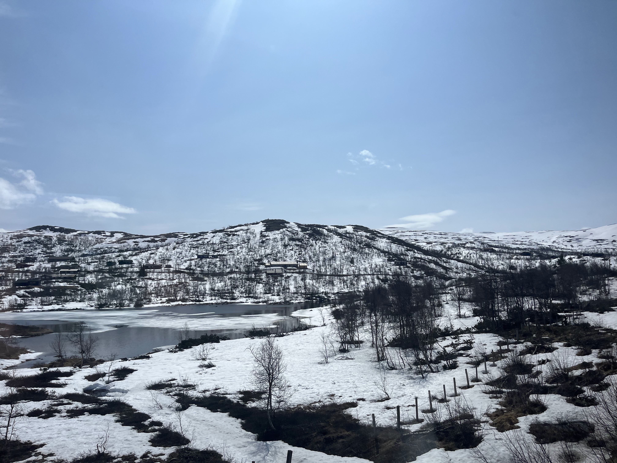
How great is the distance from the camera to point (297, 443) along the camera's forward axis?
56.2 feet

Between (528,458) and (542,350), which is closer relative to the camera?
(528,458)

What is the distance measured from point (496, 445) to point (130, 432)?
738 inches

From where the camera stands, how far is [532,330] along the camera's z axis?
32.9 meters

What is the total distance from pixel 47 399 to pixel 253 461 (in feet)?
63.4

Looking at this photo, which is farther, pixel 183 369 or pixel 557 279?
pixel 557 279

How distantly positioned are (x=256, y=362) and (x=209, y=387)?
25.0 feet

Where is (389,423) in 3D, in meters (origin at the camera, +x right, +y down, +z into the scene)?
(4.52, 10.73, 18.08)

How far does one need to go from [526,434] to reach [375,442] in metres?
6.57

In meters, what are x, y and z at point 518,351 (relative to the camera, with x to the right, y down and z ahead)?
(17.01, 9.75, 26.17)

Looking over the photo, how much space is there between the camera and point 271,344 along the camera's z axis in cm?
2097

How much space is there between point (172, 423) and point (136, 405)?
497cm

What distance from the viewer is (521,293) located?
46781 millimetres

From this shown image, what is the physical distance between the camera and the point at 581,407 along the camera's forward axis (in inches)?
589

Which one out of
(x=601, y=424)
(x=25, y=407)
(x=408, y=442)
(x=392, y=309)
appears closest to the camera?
(x=601, y=424)

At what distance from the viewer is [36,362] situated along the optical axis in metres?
38.0

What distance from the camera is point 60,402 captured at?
2333 cm

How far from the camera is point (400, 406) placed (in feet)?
66.6

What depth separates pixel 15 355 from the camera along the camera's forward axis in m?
40.7

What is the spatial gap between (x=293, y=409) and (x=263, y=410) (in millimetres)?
2000

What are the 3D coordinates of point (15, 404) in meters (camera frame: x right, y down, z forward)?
(-19.80, 11.72, 21.83)

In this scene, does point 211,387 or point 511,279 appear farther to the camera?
point 511,279

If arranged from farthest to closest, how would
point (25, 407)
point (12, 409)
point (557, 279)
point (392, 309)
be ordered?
1. point (557, 279)
2. point (392, 309)
3. point (25, 407)
4. point (12, 409)
